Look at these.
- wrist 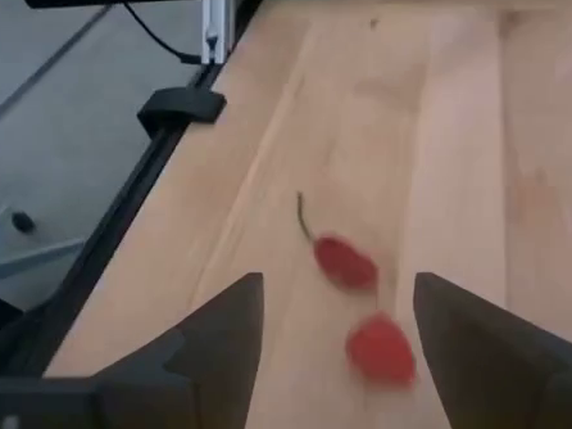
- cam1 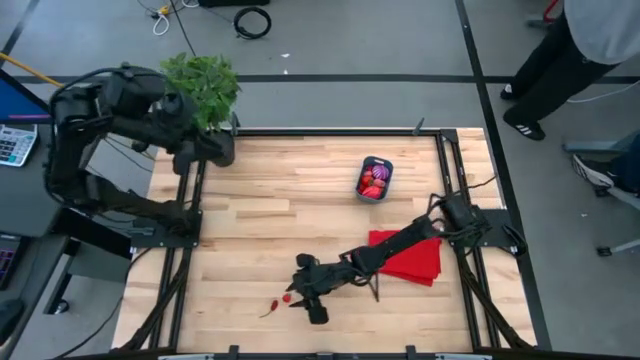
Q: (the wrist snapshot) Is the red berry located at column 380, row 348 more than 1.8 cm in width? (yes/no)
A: yes
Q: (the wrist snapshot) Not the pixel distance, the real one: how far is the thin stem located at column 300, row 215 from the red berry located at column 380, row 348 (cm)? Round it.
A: 8 cm
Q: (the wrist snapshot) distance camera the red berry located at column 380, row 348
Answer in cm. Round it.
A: 16 cm
